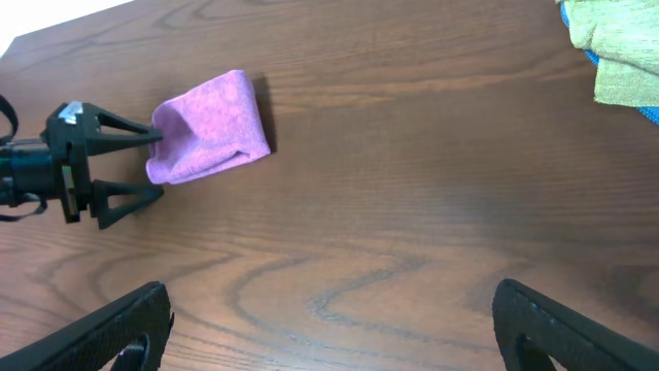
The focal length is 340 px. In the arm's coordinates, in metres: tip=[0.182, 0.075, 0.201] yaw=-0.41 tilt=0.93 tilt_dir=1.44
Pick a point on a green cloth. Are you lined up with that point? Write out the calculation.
Green cloth: at (614, 25)
Spot straight below the gripper: (414, 334)
Error right in the picture ≈ 0.197 m
Error up in the picture ≈ 0.239 m
Picture right, in the arm's axes = (cos(yaw), sin(yaw)) = (cos(-0.41), sin(-0.41)) = (0.917, -0.399)
Picture up, in the arm's axes = (-sin(yaw), cos(yaw)) = (0.399, 0.917)
Move = error right × picture right + error up × picture up = 0.197 × (0.917, -0.399) + 0.239 × (0.399, 0.917) = (0.276, 0.141) m
Target = tip + move = (0.182, 0.075) + (0.276, 0.141) = (0.458, 0.216) m
Distance to move = √(0.276² + 0.141²) = 0.310 m
Lined up (within 0.02 m)? 0.310 ≥ 0.02, so no
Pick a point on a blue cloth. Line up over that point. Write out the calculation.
Blue cloth: at (651, 111)
Spot straight below the gripper: (414, 334)
Error right in the picture ≈ 0.212 m
Error up in the picture ≈ 0.170 m
Picture right, in the arm's axes = (cos(yaw), sin(yaw)) = (cos(-0.41), sin(-0.41)) = (0.917, -0.399)
Picture up, in the arm's axes = (-sin(yaw), cos(yaw)) = (0.399, 0.917)
Move = error right × picture right + error up × picture up = 0.212 × (0.917, -0.399) + 0.170 × (0.399, 0.917) = (0.262, 0.071) m
Target = tip + move = (0.182, 0.075) + (0.262, 0.071) = (0.444, 0.146) m
Distance to move = √(0.262² + 0.071²) = 0.271 m
Lined up to begin with (within 0.02 m)? 0.271 ≥ 0.02, so no
